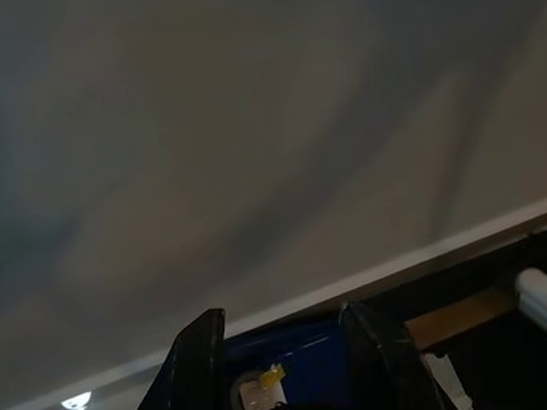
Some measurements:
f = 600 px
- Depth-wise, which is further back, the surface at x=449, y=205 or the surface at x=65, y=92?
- Of the surface at x=449, y=205 and the surface at x=65, y=92, the one with the larger depth is the surface at x=449, y=205.
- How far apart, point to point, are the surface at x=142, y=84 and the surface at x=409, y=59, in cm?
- The real-world distance between the surface at x=142, y=84 and the surface at x=409, y=59 is approximately 13.5 centimetres.
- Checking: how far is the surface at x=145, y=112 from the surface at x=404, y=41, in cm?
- The surface at x=145, y=112 and the surface at x=404, y=41 sit about 12.7 centimetres from each other.
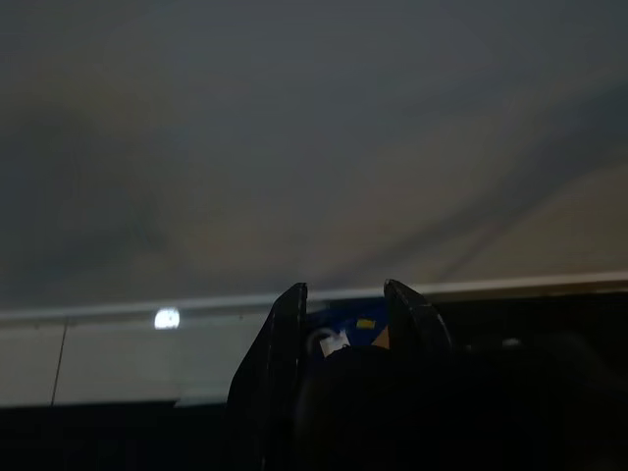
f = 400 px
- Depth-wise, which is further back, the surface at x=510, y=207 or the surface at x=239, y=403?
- Of the surface at x=510, y=207 and the surface at x=239, y=403, the one with the larger depth is the surface at x=510, y=207.
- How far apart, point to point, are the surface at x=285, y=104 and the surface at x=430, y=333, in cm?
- The real-world distance between the surface at x=285, y=104 and the surface at x=430, y=333 is approximately 21.3 centimetres.
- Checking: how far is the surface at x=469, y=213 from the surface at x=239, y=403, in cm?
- The surface at x=469, y=213 and the surface at x=239, y=403 sit about 38.9 centimetres from each other.
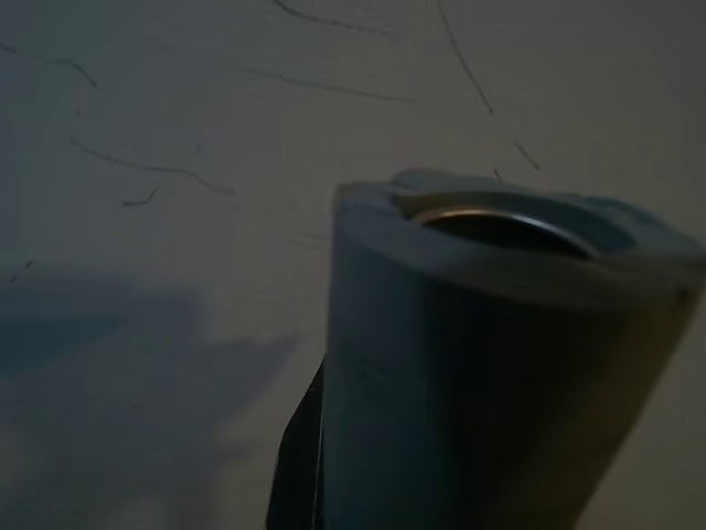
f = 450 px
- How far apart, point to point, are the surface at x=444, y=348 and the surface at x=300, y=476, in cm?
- The real-world distance between the surface at x=444, y=348 and the surface at x=300, y=476 is approximately 3.6 centimetres.
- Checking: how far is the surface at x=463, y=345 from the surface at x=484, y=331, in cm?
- The surface at x=463, y=345 and the surface at x=484, y=331 sit about 0.7 centimetres from each other.
